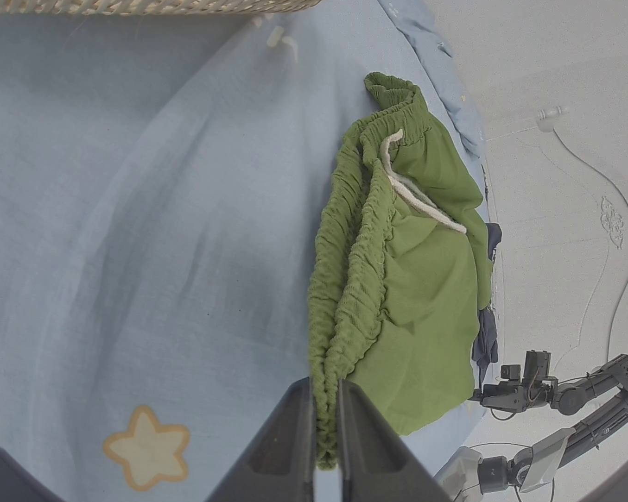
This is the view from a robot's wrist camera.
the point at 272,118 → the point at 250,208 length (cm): 6
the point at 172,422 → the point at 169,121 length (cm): 12
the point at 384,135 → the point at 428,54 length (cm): 61
